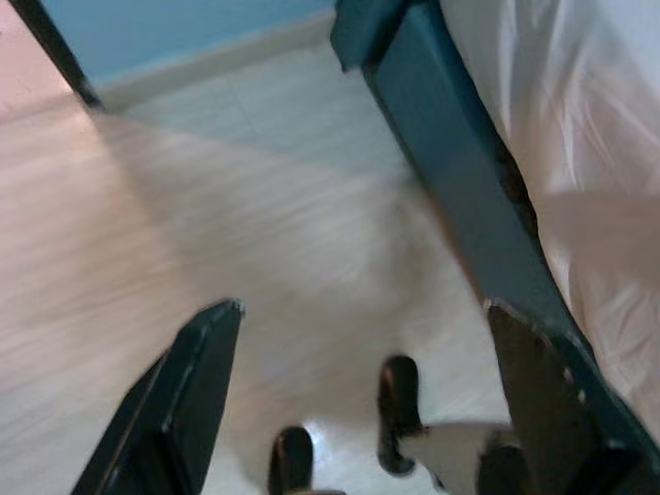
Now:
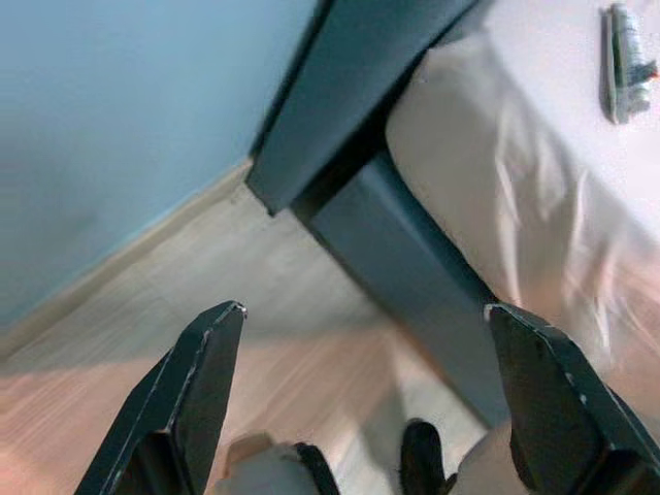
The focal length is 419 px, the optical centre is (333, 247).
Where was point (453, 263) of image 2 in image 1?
[468, 98]
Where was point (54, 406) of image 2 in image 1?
[148, 152]
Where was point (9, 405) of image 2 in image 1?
[122, 140]
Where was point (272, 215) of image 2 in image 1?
[345, 71]
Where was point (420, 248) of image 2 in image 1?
[446, 84]
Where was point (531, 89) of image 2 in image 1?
out of view
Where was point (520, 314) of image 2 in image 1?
on the gripper
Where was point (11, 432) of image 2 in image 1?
[119, 158]
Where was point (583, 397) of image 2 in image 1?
on the gripper
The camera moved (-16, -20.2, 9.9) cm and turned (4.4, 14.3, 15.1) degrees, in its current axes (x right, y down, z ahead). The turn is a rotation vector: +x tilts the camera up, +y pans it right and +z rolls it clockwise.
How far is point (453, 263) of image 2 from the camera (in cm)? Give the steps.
Same point in image 1: (468, 98)
Lens distortion: small
Without the rotation = (468, 98) rotated by (-4.4, -14.3, -15.1) degrees = (322, 123)
Shift in y = 123 - 263 = -140 px
Pixels from centre = 123 - 247 = -124 px
Depth = (focal length × move down - pixels from centre × move ahead) / shift = (419 × (-20.2) - (-124) × 9.9) / (-140) = (-8463.8 - (-1227.6)) / (-140) = -7236.2 / (-140) = 51.7 cm
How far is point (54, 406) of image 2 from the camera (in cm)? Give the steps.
Same point in image 1: (148, 152)
Lens distortion: small
Without the rotation = (148, 152) rotated by (-4.4, -14.3, -15.1) degrees = (-10, 246)
Shift in y = 246 - 406 = -160 px
Pixels from centre = 246 - 247 = -1 px
Depth = (focal length × move down - pixels from centre × move ahead) / shift = (419 × (-20.2) - (-1) × 9.9) / (-160) = (-8463.8 - (-9.9)) / (-160) = -8453.9 / (-160) = 52.8 cm
